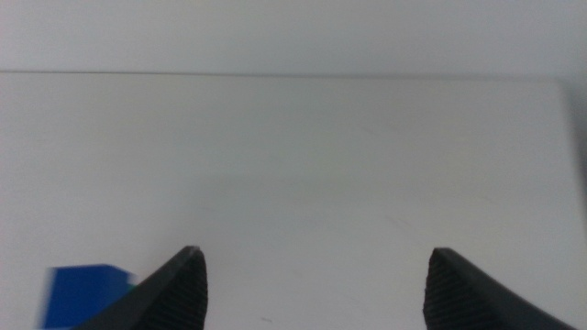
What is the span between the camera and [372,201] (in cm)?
51.1

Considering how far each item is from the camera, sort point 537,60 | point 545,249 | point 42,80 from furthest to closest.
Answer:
1. point 42,80
2. point 537,60
3. point 545,249

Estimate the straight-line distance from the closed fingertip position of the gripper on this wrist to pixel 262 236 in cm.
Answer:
38.7

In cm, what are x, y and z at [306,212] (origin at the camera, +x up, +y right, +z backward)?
(-5.6, 2.4, -51.0)

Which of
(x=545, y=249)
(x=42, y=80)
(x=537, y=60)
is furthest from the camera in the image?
(x=42, y=80)

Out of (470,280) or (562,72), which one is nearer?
(470,280)

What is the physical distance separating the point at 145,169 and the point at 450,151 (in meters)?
0.399

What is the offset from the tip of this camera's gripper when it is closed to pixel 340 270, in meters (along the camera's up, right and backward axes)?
(-0.087, 0.054, -0.357)

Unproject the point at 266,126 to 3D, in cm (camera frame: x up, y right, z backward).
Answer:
(5.5, -2.9, -56.8)

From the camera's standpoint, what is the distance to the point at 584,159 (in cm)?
71.8

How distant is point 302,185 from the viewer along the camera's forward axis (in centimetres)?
52.6

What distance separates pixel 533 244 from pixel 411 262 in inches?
5.50

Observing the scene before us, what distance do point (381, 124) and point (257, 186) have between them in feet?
0.613

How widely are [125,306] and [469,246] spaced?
1.531 ft

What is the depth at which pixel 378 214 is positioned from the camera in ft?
1.650

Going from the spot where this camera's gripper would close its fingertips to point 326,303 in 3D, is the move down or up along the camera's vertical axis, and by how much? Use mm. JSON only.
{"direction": "down", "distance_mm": 120}

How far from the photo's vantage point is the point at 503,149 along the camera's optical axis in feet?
1.742

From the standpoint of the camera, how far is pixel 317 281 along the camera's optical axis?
1.550ft

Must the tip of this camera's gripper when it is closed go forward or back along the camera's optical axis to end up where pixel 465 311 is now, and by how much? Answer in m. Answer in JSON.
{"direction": "back", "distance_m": 0.027}

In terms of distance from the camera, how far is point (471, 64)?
1.865 ft

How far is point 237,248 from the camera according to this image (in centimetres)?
49.5

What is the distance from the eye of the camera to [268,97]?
1.935 feet

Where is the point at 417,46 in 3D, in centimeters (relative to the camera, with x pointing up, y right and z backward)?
(15.8, 17.0, -54.4)

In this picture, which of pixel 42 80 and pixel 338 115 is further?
pixel 42 80

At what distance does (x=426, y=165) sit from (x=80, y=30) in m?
0.488

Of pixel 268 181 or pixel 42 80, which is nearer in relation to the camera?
pixel 268 181

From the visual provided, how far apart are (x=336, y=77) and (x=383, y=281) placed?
29.4 centimetres
